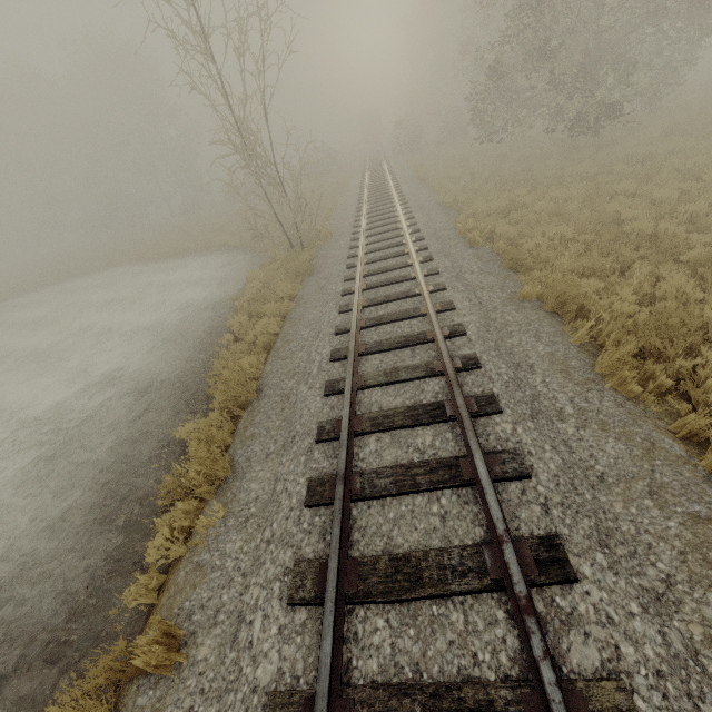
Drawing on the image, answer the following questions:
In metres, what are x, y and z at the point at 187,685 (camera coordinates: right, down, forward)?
(-1.47, 2.88, 3.11)

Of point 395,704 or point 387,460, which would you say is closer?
point 395,704

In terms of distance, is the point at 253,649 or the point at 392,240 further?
the point at 392,240

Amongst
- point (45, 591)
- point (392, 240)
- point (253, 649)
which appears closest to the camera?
point (253, 649)

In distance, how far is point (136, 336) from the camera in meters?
13.1

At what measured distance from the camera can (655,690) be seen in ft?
7.53

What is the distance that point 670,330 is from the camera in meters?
5.28

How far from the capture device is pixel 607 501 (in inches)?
137

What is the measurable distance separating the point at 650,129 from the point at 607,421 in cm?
1905

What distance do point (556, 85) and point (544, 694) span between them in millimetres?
19093

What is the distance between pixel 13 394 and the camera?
11.6 m

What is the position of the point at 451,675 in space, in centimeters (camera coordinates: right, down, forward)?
(70, 234, 261)

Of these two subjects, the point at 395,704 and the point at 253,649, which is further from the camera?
the point at 253,649

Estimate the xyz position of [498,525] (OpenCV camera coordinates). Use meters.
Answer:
(1.27, 1.51, 3.17)

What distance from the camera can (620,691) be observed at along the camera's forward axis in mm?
2289

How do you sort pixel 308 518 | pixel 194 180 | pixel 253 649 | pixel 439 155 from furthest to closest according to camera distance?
1. pixel 194 180
2. pixel 439 155
3. pixel 308 518
4. pixel 253 649

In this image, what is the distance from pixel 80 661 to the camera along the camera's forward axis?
13.5 feet

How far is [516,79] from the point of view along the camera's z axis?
1916 cm

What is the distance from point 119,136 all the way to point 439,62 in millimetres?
34678

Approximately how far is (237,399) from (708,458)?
22.8 feet

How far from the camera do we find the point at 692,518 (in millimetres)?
3158

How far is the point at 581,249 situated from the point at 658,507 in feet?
23.8
